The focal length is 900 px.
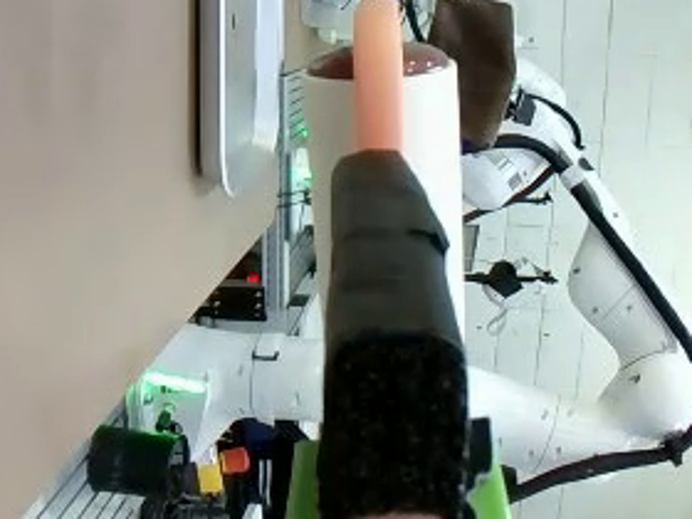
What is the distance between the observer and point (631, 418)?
3.526ft

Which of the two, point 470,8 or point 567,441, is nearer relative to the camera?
point 470,8

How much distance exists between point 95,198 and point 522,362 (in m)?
3.683

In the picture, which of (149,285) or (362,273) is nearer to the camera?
(362,273)

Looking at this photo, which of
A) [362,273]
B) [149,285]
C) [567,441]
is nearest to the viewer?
[362,273]

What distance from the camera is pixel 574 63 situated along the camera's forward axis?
3819 millimetres

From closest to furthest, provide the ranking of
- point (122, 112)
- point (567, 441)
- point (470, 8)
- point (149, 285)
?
point (122, 112), point (149, 285), point (470, 8), point (567, 441)

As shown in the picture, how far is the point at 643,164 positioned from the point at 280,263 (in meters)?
2.214

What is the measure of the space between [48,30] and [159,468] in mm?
644

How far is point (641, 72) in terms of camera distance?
3773mm

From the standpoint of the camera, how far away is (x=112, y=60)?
61.7 cm

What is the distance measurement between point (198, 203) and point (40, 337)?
35.5 cm

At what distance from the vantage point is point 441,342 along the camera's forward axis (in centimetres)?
11.1

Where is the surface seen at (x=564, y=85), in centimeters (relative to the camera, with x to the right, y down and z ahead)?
(97.3, -76.4, 385.1)

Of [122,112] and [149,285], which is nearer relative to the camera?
[122,112]

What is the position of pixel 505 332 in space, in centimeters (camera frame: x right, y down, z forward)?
(73.1, 33.8, 407.6)

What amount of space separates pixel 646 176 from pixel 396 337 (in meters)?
4.039

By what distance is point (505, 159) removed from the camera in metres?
1.212

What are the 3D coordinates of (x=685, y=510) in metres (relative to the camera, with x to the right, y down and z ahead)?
(1.765, 1.321, 4.340)

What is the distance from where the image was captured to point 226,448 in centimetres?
131.0

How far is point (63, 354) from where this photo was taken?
0.567 metres

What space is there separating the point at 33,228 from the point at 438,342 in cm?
45.0

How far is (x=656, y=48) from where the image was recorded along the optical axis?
12.246ft
